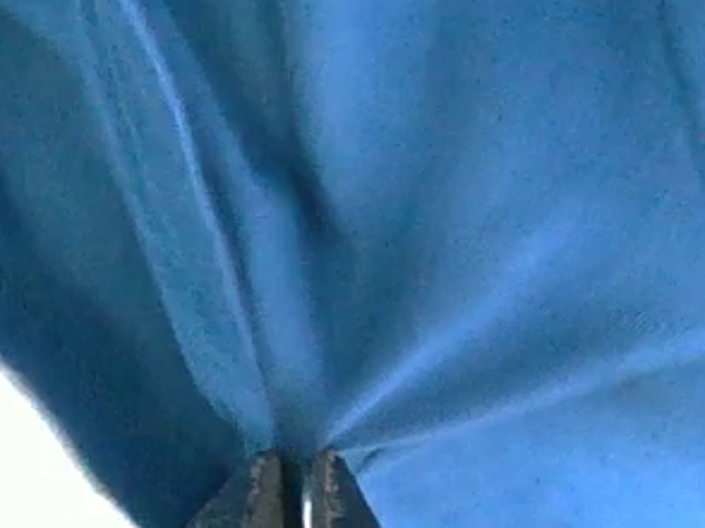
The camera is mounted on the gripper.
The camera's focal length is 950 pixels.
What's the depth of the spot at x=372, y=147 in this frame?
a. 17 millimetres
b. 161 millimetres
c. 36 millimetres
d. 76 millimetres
b.
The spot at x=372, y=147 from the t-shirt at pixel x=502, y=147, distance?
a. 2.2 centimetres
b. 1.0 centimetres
a.
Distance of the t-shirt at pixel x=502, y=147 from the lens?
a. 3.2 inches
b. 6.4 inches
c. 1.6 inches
b.
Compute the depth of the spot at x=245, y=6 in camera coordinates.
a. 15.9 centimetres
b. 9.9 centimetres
a.
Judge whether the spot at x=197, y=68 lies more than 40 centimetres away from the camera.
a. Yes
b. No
b.
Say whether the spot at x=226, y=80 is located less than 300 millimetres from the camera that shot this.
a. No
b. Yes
b.
